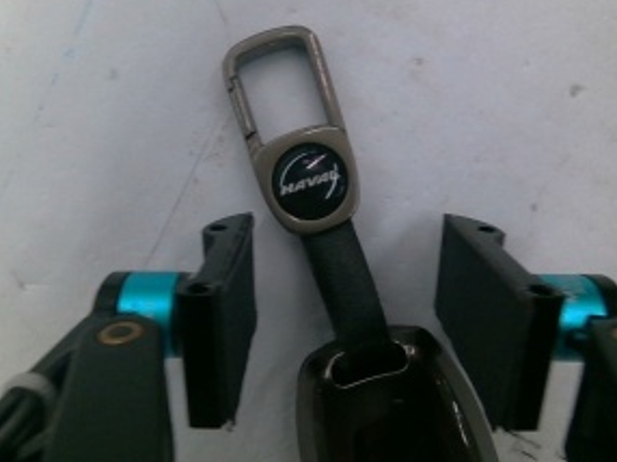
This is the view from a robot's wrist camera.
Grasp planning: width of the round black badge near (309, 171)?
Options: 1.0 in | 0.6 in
0.6 in
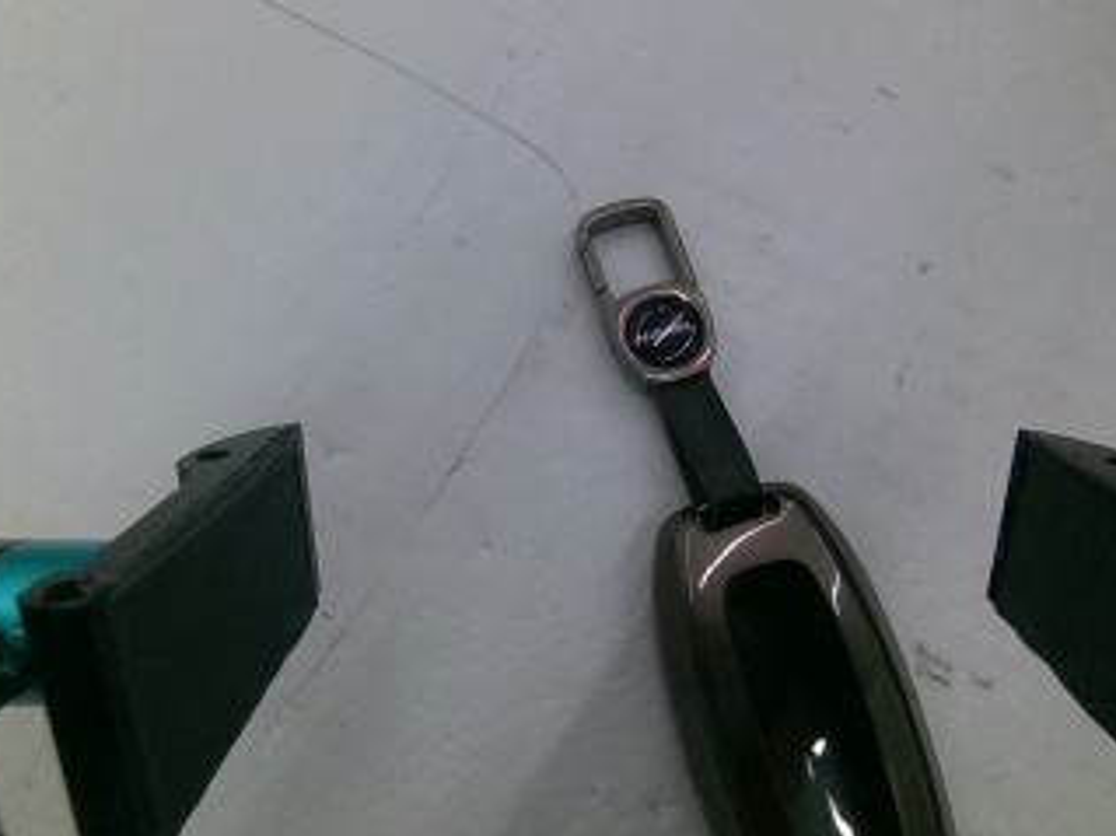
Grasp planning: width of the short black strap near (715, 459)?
0.5 in.
